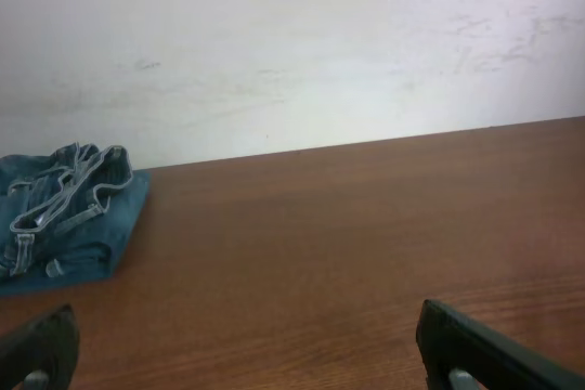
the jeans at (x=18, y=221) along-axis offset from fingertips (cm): 23
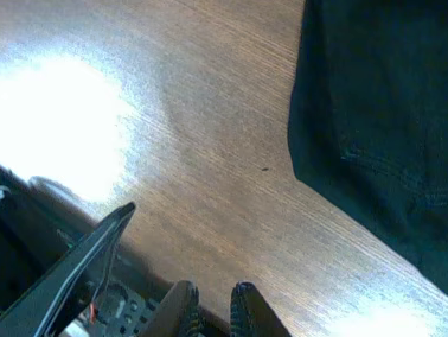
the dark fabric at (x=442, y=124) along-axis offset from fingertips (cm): 19
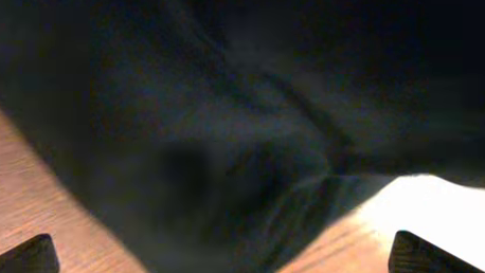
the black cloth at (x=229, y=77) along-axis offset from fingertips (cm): 9
